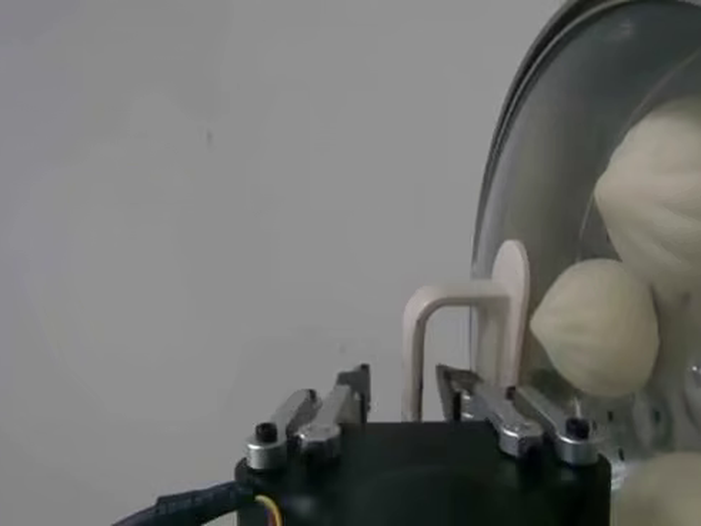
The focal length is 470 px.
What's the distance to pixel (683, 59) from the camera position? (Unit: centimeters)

19.5

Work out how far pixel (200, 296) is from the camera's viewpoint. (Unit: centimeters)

51.0

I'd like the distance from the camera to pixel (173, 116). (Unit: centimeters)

49.0

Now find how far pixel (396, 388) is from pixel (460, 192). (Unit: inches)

8.7

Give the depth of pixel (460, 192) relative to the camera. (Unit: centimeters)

48.3

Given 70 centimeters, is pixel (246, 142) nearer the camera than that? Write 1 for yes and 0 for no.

1

